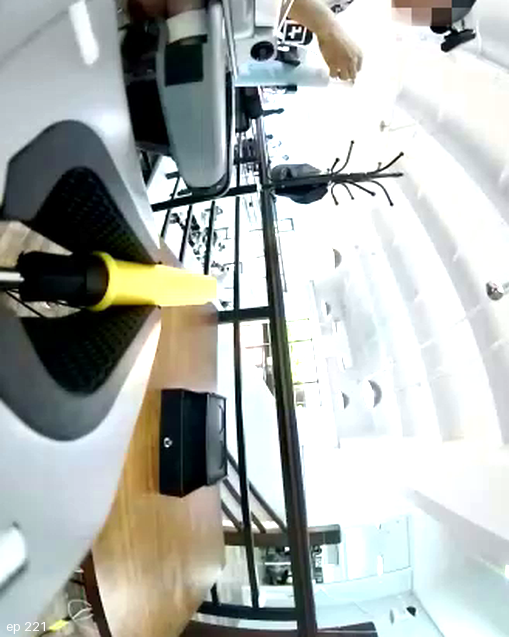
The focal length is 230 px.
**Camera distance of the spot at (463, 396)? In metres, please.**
2.83 meters.

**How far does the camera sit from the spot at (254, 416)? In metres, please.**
2.34 meters.

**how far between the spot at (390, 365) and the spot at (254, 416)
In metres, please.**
3.86 meters.

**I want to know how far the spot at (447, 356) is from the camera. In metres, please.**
3.17 meters.

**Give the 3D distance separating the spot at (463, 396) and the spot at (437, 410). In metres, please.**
0.64 meters.

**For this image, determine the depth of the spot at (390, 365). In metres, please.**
4.75 meters.

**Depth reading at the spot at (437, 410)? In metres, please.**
3.34 meters.

